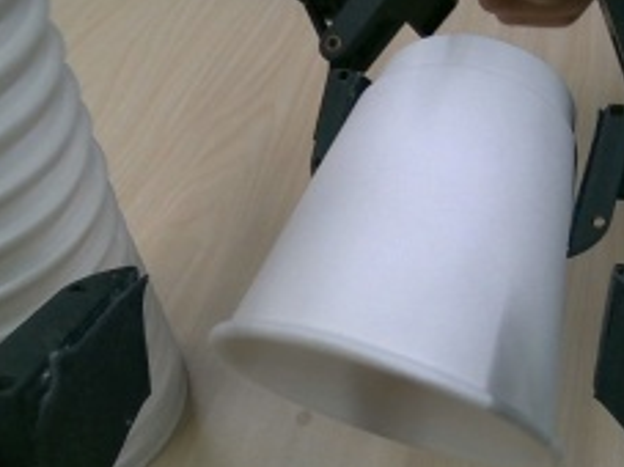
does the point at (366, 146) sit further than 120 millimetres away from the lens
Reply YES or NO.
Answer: YES.
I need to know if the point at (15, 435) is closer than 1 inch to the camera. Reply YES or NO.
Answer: NO.
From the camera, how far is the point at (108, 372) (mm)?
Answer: 82 millimetres.
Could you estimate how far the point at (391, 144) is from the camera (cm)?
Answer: 14.3 centimetres.
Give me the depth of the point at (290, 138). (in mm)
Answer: 363 millimetres.
